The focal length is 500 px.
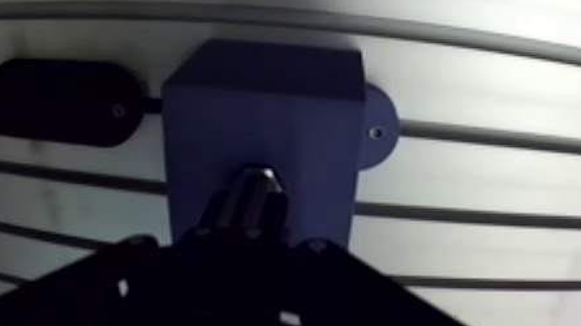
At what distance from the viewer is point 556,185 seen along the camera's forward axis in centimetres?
25.2

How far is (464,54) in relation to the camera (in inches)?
8.88

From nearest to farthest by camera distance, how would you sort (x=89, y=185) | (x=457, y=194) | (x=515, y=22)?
1. (x=515, y=22)
2. (x=457, y=194)
3. (x=89, y=185)

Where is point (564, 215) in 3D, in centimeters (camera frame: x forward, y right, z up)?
(26.1, 16.0, -3.2)

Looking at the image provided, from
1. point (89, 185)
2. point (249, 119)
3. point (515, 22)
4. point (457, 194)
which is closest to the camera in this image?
point (249, 119)

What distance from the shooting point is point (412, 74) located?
23.4cm

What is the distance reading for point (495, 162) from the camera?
0.250 m

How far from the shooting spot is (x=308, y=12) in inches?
9.05

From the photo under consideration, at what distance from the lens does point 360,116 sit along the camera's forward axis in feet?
0.566

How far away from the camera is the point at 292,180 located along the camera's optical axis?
18.7 centimetres

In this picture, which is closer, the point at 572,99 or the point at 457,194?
the point at 572,99

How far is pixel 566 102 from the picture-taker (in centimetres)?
23.0

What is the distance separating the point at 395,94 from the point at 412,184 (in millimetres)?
52

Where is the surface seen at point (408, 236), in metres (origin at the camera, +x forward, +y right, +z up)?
(0.278, 0.067, -0.042)

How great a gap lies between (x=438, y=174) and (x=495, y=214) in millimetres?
49

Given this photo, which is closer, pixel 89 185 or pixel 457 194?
pixel 457 194

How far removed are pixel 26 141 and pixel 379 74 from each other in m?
0.211

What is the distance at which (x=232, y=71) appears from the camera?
0.193 meters

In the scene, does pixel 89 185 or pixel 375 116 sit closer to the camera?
pixel 375 116

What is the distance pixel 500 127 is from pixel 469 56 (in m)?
0.042

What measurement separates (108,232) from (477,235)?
0.224 meters

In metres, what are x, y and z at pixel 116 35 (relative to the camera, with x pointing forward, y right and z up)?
(0.240, -0.090, 0.064)
